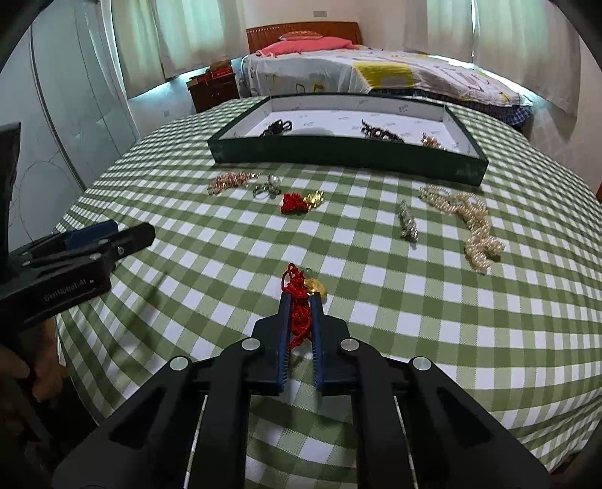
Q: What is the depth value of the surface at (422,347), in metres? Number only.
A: 0.111
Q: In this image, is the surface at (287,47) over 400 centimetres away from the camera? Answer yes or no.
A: No
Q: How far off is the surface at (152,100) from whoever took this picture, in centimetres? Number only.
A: 174.9
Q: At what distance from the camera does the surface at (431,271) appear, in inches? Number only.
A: 5.6
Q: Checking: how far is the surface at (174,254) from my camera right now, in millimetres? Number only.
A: 183
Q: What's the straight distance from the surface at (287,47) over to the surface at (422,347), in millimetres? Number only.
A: 2315
